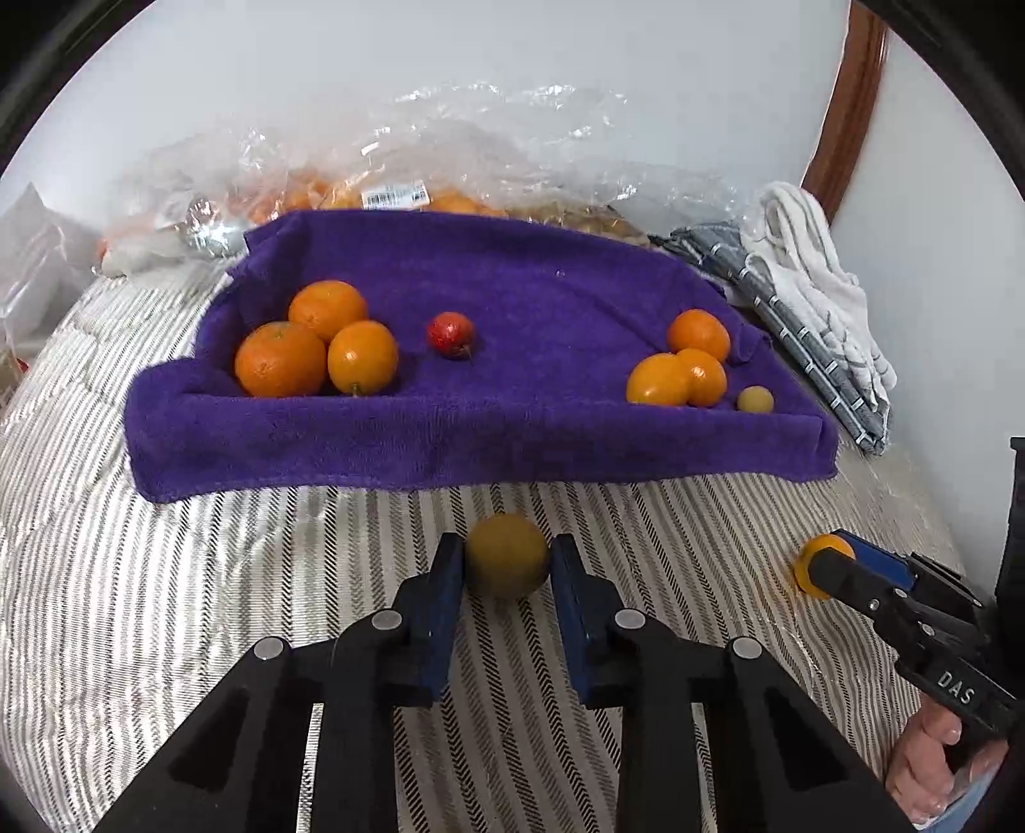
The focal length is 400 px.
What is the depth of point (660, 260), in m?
0.299
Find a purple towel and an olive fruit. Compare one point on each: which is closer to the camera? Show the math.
Purple towel: pixel (512, 410), depth ≈ 13.2 cm
Olive fruit: pixel (505, 564), depth ≈ 11.1 cm
Depths: 11.1 < 13.2
Closer to the camera: olive fruit
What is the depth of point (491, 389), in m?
0.183
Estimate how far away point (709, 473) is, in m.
0.186
